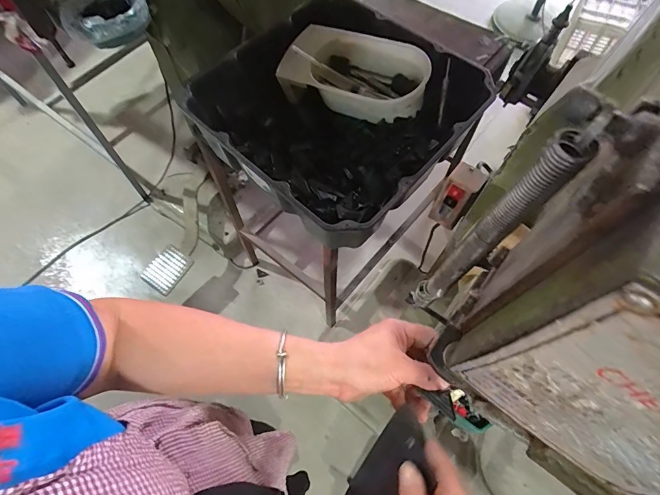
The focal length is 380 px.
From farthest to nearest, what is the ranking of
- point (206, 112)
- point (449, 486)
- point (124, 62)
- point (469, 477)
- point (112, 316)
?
point (124, 62)
point (469, 477)
point (206, 112)
point (112, 316)
point (449, 486)

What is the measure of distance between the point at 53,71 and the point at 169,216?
634 millimetres

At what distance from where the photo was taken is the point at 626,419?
0.331 ft

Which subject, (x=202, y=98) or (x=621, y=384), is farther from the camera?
(x=202, y=98)

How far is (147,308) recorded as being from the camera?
0.36m

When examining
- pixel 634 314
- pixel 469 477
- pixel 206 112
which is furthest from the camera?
pixel 469 477

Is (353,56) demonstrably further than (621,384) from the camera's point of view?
Yes

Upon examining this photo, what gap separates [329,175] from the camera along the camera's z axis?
0.72 meters

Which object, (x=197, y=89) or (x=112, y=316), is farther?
(x=197, y=89)

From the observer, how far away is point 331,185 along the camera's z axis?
71.7 centimetres

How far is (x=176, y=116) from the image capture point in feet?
6.42

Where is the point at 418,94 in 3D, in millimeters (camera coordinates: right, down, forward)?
(161, -280, 702)

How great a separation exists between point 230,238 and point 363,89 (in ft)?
2.78

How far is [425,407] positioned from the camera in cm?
35.9

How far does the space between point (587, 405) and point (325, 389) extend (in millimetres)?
268

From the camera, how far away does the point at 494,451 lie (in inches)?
46.92

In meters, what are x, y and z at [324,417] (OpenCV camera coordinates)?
(-0.017, 0.522, 1.181)

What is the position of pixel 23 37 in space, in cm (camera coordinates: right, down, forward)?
(-65.4, -44.9, 82.0)

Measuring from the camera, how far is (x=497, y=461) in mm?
1168

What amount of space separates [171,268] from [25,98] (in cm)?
89.8

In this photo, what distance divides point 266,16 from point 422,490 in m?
1.14

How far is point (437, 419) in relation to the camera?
117.9 cm

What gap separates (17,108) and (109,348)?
5.690 ft
